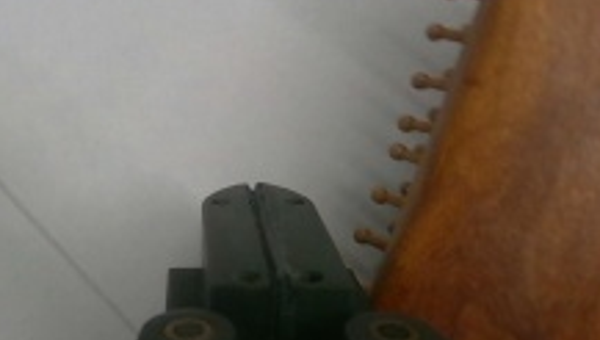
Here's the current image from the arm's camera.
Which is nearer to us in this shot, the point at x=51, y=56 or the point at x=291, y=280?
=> point at x=291, y=280
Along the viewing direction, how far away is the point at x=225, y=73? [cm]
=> 14.0
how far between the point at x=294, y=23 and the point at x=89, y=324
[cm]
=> 8.3
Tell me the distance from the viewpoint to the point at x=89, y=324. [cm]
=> 12.4
